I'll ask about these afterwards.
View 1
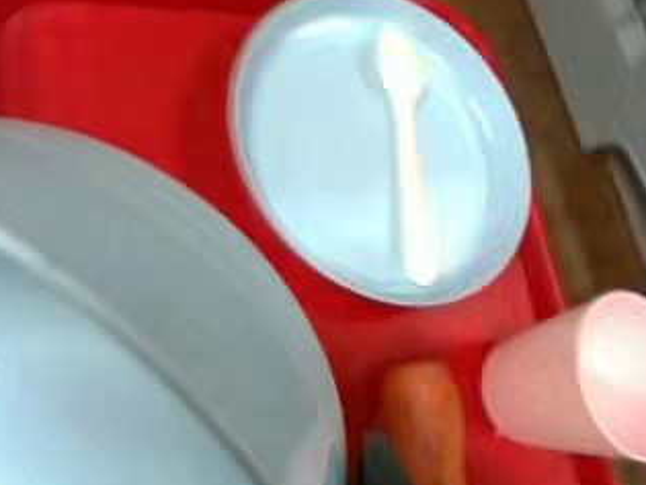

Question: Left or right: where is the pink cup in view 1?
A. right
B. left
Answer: A

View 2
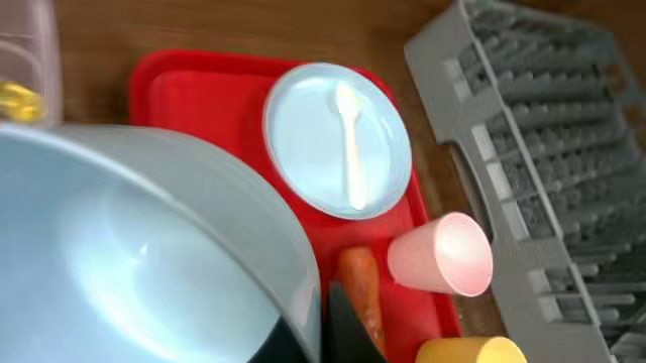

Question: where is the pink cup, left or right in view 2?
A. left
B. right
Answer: B

